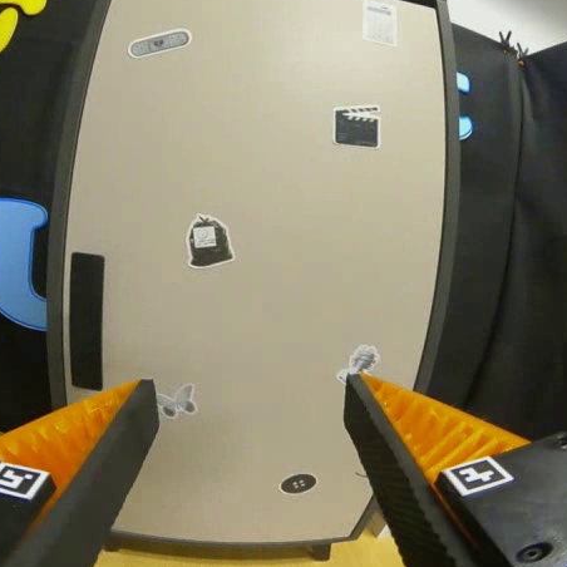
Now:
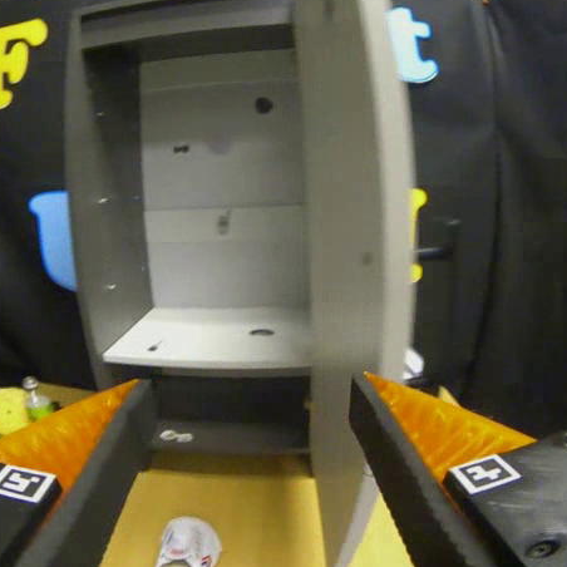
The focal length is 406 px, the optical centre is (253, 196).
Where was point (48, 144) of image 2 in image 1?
[19, 133]
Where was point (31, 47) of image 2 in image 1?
[24, 15]
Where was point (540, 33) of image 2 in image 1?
out of view
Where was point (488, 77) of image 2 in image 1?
[515, 143]
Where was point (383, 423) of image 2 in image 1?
on the gripper
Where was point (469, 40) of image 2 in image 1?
[503, 102]
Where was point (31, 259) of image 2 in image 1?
out of view
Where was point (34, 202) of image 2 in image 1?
out of view
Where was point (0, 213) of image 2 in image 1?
out of view
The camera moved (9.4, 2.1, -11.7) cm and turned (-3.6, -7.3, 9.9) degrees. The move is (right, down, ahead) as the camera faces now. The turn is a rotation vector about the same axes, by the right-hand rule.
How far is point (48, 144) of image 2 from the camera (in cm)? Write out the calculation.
Match in image 1: (19, 133)
Lens distortion: too large to triangulate
Depth ≈ 85.4 cm
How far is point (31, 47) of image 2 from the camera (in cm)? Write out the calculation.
Match in image 1: (24, 15)
Lens distortion: too large to triangulate
Depth ≈ 84.8 cm
